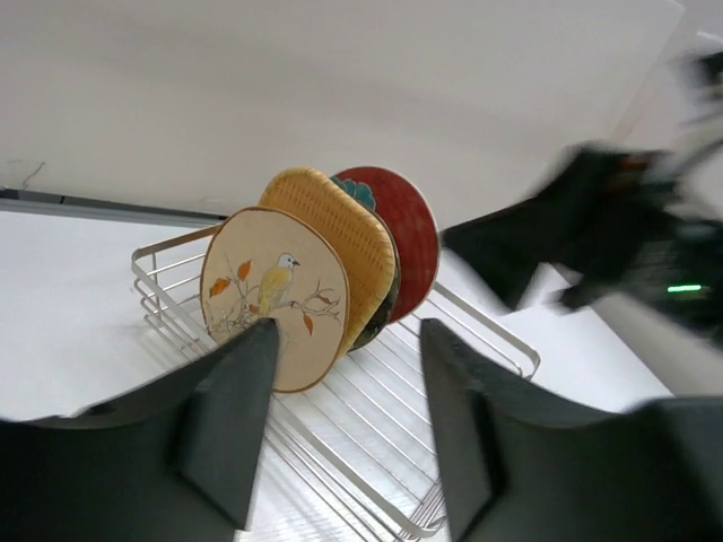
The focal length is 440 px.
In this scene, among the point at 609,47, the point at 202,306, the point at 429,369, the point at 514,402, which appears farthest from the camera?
the point at 609,47

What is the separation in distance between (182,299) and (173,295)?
0.014 metres

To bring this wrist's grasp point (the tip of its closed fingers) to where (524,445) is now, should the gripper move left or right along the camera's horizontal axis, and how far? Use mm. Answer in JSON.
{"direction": "right", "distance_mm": 26}

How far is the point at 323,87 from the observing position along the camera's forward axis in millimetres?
670

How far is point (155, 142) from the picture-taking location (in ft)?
2.105

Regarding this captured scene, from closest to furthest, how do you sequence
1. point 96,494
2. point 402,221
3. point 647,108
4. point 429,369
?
1. point 96,494
2. point 429,369
3. point 402,221
4. point 647,108

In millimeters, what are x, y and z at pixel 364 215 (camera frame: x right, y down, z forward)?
(-1, -64, 459)

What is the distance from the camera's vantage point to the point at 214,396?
0.288 ft

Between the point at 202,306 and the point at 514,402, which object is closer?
the point at 514,402

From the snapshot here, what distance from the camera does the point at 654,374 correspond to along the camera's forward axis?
0.824 metres

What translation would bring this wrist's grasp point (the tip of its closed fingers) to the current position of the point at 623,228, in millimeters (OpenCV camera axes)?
(150, -43, 95)

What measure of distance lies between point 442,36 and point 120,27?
0.448 metres

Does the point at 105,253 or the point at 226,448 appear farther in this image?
the point at 105,253

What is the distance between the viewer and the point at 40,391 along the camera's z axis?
16.64 inches

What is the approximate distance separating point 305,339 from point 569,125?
72.8 centimetres

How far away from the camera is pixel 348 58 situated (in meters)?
0.653

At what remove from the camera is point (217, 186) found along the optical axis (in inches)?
28.22

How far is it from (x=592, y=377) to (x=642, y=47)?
61.4cm

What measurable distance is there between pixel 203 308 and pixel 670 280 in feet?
1.482

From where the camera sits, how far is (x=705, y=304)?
0.740 ft

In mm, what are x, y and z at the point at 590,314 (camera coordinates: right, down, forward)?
(462, 77, 902)

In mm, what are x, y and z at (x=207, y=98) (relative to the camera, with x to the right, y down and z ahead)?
(-225, -254, 626)

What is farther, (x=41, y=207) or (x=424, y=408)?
(x=41, y=207)

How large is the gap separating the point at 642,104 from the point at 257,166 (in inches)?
30.29

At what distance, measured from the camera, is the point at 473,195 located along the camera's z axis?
0.908 m

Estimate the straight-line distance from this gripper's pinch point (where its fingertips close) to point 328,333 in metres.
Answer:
0.297

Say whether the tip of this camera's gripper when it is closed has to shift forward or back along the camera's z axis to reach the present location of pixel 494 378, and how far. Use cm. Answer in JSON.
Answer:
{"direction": "back", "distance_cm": 5.9}
